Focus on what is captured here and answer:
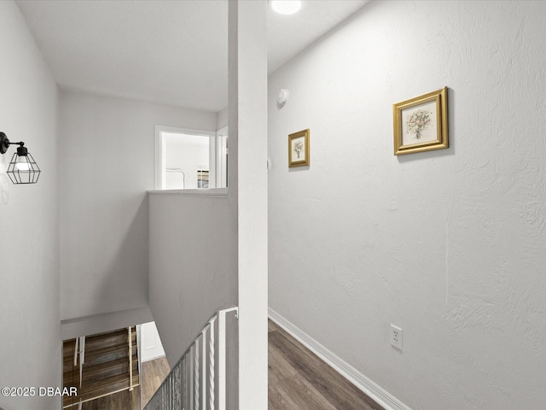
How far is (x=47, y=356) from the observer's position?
102 inches

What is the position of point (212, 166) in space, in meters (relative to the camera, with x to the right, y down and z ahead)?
(-0.86, -0.54, 4.36)

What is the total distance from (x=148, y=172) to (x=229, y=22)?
3.22 meters

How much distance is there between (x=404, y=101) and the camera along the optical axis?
1.64m

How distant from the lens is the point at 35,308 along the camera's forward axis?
7.34 ft

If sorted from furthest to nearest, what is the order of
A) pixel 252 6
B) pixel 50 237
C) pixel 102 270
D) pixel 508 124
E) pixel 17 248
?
pixel 102 270 > pixel 50 237 > pixel 17 248 > pixel 508 124 > pixel 252 6

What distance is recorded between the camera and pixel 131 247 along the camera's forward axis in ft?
12.6

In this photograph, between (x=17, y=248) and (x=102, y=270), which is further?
(x=102, y=270)

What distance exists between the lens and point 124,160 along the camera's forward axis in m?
3.79

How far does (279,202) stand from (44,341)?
226cm

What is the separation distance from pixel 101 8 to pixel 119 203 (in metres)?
2.32

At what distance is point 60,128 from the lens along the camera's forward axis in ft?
11.3

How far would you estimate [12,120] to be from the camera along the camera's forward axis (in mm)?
1794

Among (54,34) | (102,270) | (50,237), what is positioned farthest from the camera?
(102,270)

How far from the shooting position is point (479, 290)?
1.33 meters

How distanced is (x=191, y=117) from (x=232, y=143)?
11.5 feet

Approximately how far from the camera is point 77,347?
367 cm

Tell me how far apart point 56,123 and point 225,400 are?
3.42 m

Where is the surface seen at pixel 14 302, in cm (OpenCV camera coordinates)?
(-147, 55, 174)

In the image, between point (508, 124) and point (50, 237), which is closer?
point (508, 124)

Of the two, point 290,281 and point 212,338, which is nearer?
point 212,338

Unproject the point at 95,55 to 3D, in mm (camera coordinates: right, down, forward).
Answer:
(-1535, -1285, 2652)

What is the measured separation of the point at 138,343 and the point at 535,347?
4.22m
